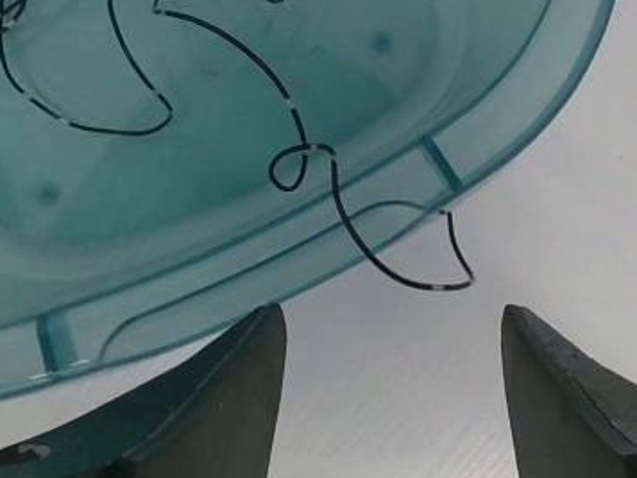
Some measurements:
The surface at (401, 285) appears at a camera distance of 10in.
By my estimate, the surface at (110, 287) is 7in from the camera.
Measured from the camera, the surface at (625, 405) is 3in away.
The camera sees the surface at (534, 74) at a depth of 7in.
